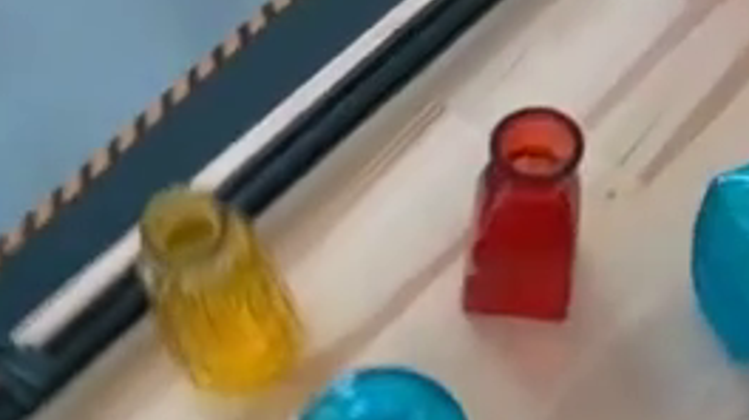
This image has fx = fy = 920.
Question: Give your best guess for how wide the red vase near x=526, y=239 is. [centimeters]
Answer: The red vase near x=526, y=239: about 4 centimeters.

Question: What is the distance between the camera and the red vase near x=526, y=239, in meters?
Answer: The red vase near x=526, y=239 sits about 0.40 meters away.

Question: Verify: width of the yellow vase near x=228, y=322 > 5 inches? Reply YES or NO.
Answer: NO.

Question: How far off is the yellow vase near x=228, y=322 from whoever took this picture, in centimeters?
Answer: The depth is 40 centimeters.

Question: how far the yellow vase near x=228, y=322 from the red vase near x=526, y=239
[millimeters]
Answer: Somewhere around 134 millimeters.

